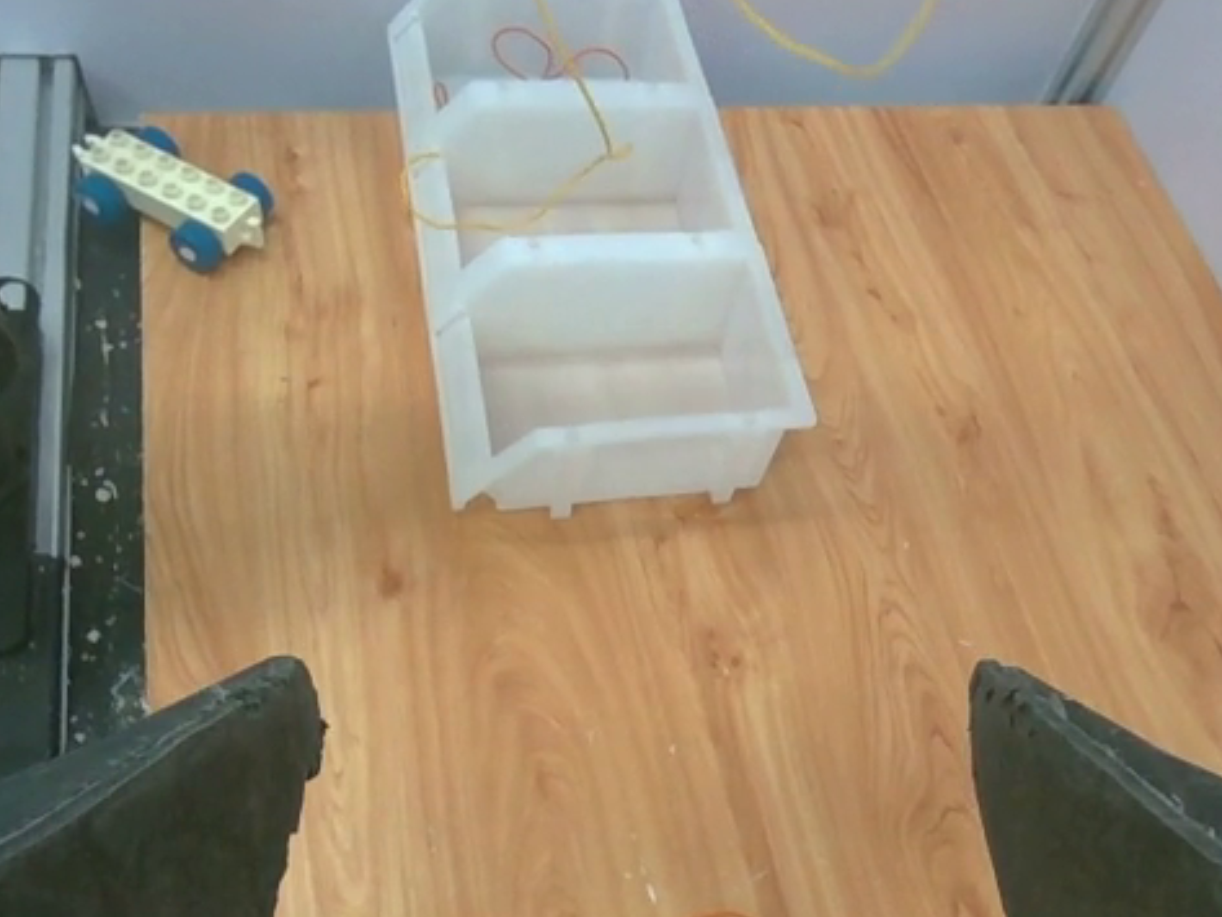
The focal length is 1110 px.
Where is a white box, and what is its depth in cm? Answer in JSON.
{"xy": [618, 368], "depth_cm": 64.6}
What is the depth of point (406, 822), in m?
0.501
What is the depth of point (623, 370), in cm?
64.5
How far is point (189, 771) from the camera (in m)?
0.109
